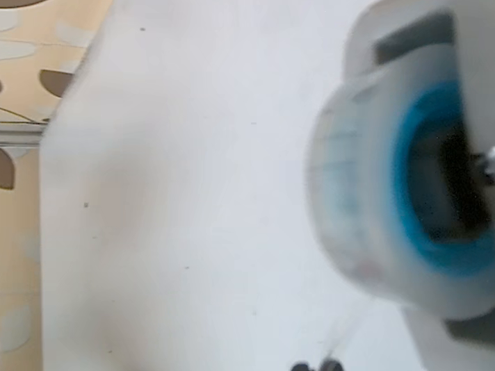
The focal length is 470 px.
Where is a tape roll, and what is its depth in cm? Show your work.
Position in the image: (400, 215)
Endpoints: (311, 215), (473, 175)
Size in pixels = √((473 − 311)² + (215 − 175)²) = 167 px
Physical size ≈ 3.2 cm
Depth = focal length × physical size / size in pixels = 470 × 3.2 / 167 = 9.0 cm
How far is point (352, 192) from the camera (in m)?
0.085
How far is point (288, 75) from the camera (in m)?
0.219
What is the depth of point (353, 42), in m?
0.114
